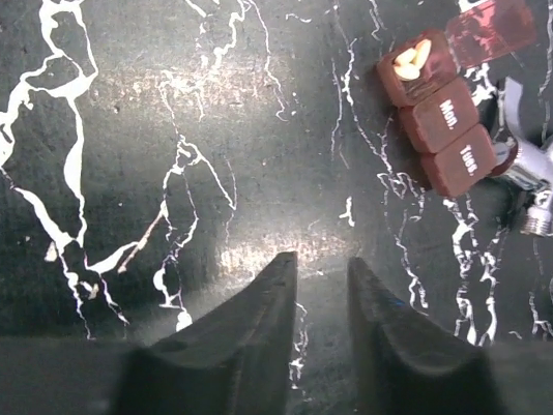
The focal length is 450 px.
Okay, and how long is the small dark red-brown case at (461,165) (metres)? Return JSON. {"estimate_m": 0.041}
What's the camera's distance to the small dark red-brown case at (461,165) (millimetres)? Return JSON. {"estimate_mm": 246}
